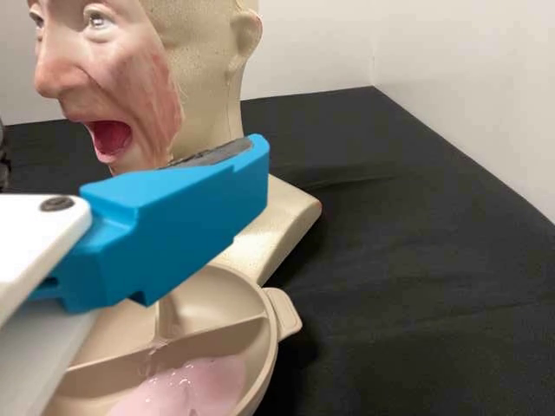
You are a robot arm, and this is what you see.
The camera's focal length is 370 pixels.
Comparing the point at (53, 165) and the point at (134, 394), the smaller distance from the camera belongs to the point at (134, 394).
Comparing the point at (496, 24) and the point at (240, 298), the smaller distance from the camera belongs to the point at (240, 298).
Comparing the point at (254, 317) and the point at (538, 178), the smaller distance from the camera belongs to the point at (254, 317).
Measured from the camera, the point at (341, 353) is 30.7 centimetres away.
